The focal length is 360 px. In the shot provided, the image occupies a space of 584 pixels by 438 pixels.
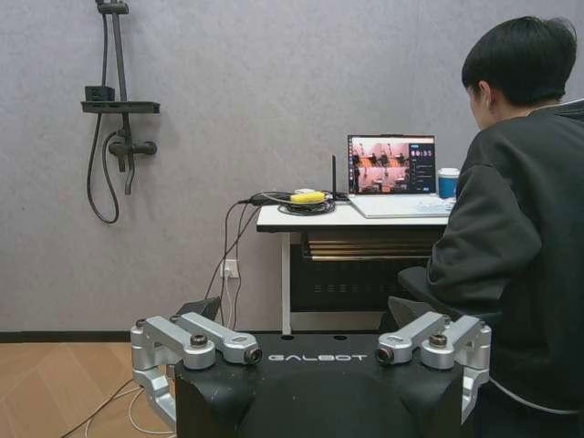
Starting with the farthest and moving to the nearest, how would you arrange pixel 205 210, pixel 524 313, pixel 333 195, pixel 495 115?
pixel 205 210 → pixel 333 195 → pixel 495 115 → pixel 524 313

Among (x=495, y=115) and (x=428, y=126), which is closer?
(x=495, y=115)

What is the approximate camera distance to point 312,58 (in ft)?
4.680

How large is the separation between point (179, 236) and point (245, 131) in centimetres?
55.3

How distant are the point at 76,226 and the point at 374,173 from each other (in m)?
1.312

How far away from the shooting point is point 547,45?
69.0cm

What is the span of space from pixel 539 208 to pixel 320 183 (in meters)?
0.998

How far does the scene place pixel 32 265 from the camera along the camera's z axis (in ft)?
5.358

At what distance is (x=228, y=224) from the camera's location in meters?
1.591

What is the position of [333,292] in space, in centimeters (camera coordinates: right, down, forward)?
(18.7, 29.1, 145.6)

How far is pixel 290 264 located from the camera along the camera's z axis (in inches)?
56.23

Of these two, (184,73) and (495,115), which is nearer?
(495,115)

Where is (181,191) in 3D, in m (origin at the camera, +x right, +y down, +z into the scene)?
(-0.462, -0.130, 1.553)

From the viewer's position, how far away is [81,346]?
66.57 inches

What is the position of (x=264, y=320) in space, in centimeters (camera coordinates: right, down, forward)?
(-11.1, 47.5, 169.8)

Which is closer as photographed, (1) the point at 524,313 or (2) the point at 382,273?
(1) the point at 524,313

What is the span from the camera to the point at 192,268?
164.0 centimetres

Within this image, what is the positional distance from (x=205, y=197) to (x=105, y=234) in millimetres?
491

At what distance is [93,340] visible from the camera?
1717mm

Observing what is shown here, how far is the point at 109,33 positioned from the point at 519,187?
1.517m

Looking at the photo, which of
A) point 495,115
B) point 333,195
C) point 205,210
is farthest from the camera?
point 205,210

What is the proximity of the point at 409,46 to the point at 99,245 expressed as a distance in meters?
1.580

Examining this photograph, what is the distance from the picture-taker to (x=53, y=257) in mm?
1624
